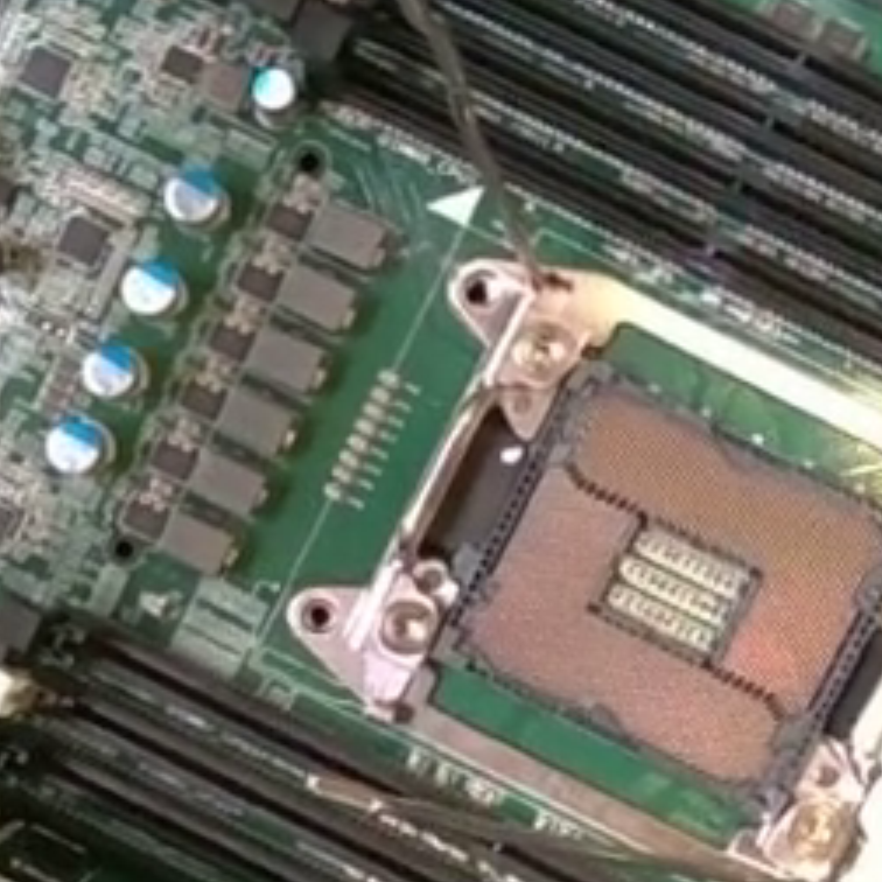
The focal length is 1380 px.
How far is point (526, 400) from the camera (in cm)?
21.1
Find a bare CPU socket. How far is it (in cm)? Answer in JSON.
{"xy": [677, 582], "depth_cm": 21.3}
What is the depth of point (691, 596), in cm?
21.3
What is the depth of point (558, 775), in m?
0.216
